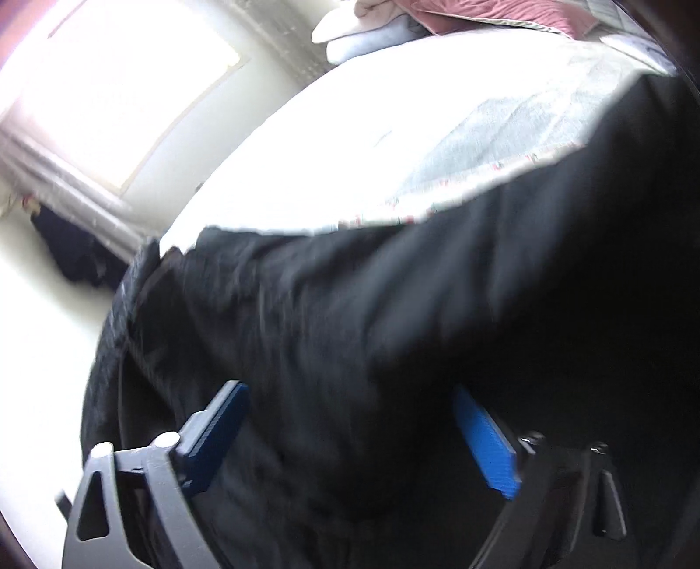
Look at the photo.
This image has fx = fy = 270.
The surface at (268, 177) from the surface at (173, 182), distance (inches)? 58.9 in
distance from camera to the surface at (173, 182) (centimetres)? 138.8 cm
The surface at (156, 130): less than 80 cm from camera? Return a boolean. False
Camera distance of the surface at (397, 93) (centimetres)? 37.6 cm
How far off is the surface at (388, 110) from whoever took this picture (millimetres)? 358 mm
